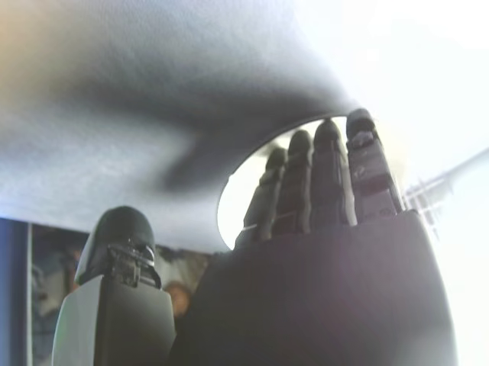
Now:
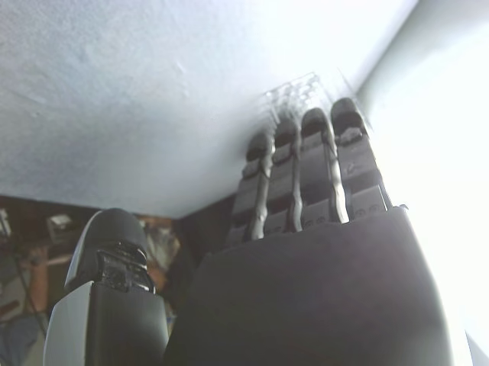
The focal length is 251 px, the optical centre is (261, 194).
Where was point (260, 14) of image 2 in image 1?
[417, 132]
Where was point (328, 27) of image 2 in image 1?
[468, 140]
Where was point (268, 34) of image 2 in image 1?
[412, 145]
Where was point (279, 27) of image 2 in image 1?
[425, 140]
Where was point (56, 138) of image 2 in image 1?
[181, 203]
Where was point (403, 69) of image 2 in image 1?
out of view
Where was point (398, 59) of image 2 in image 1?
out of view
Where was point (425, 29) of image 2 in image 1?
out of view
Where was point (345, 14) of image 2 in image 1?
out of view
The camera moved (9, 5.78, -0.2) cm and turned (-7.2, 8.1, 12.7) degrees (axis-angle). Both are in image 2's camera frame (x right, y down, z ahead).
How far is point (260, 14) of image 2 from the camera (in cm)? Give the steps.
Match in image 1: (417, 132)
Lens distortion: small
With the camera's turn undone = (417, 132) rotated by (7.2, -8.1, -12.7) degrees = (358, 74)
Shift in x = 358 - 260 = 98 px
Pixels from centre = 358 - 261 = 97 px
Depth = (focal length · move right - pixels from centre · move ahead) / shift = (251 · 9 - 97 · (-0.2)) / 98 = (2259 - (-19.4)) / 98 = 2278.4 / 98 = 23.2 cm
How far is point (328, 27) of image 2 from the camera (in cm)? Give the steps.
Match in image 1: (468, 140)
Lens distortion: small
With the camera's turn undone = (468, 140) rotated by (7.2, -8.1, -12.7) degrees = (403, 74)
Shift in x = 403 - 328 = 75 px
Pixels from centre = 403 - 261 = 142 px
Depth = (focal length · move right - pixels from centre · move ahead) / shift = (251 · 9 - 142 · (-0.2)) / 75 = (2259 - (-28.4)) / 75 = 2287.4 / 75 = 30.5 cm
